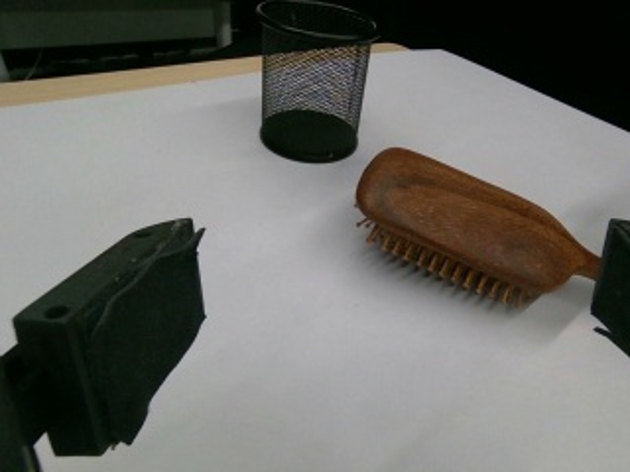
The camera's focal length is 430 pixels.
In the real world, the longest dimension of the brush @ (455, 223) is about 0.130 m.
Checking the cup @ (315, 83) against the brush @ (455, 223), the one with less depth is the brush.
